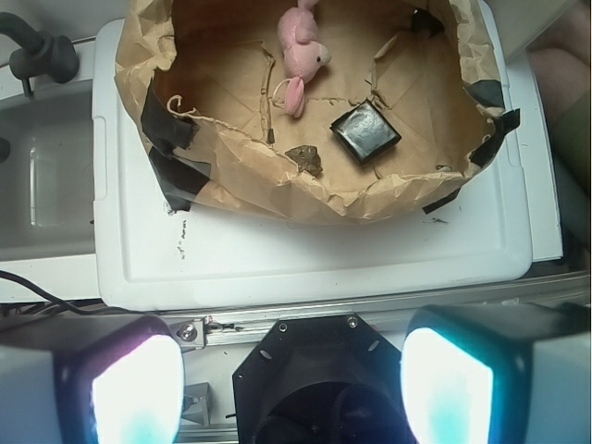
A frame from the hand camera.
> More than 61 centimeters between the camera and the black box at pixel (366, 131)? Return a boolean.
false
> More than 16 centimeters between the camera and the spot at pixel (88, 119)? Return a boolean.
true
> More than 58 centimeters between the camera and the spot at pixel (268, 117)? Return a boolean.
false
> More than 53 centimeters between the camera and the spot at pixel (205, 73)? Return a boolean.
false
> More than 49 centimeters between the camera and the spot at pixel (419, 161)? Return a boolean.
false
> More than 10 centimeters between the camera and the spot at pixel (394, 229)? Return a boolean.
true
